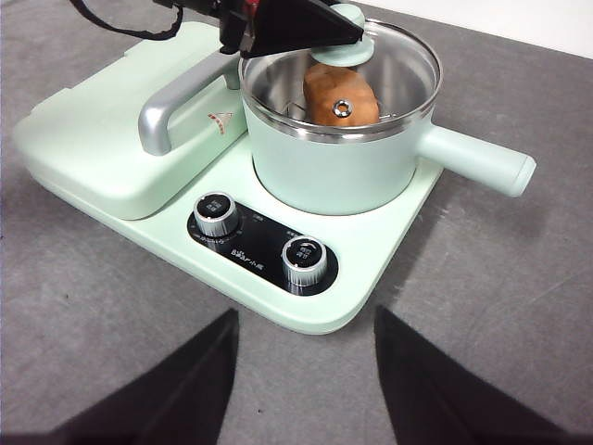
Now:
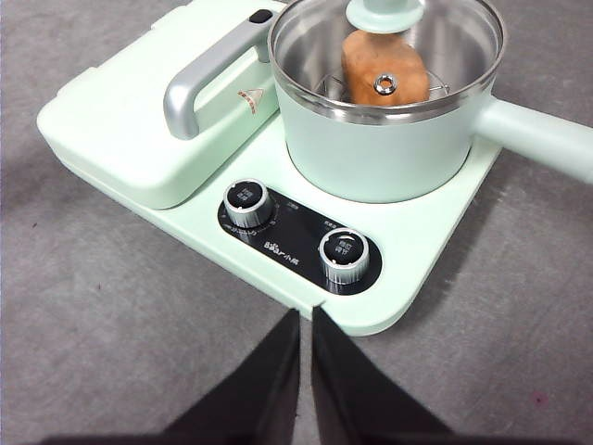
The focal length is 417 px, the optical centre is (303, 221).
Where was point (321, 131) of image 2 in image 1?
[284, 148]
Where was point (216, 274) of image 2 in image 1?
[183, 283]
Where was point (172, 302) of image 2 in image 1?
[140, 310]
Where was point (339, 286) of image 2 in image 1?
[300, 288]
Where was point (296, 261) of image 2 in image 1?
[260, 267]
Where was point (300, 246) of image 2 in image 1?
[265, 252]
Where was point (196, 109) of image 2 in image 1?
[169, 128]
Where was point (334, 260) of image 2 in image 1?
[295, 264]
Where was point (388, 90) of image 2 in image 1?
[344, 113]
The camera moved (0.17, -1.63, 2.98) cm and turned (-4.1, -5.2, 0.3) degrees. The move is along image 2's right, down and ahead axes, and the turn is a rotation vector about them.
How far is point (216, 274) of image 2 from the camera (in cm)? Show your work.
In image 1: (183, 283)
Lens distortion: small
With the camera's turn undone = (183, 283) rotated by (4.1, 5.2, -0.3) degrees = (224, 252)
Parallax in y = 252 - 274 = -22 px
Pixels from centre = 252 - 221 = 31 px
Depth = (focal length * move down - pixels from centre * move ahead) / parallax = (417 * (-1.63) - 31 * 2.98) / (-22) = (-679.71 - 92.38) / (-22) = -772.09 / (-22) = 35.1 cm
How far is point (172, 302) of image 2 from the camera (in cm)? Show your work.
In image 1: (140, 310)
Lens distortion: small
With the camera's turn undone = (140, 310) rotated by (4.1, 5.2, -0.3) degrees = (184, 278)
Parallax in y = 278 - 302 = -24 px
Pixels from centre = 278 - 221 = 57 px
Depth = (focal length * move down - pixels from centre * move ahead) / parallax = (417 * (-1.63) - 57 * 2.98) / (-24) = (-679.71 - 169.86) / (-24) = -849.57 / (-24) = 35.4 cm
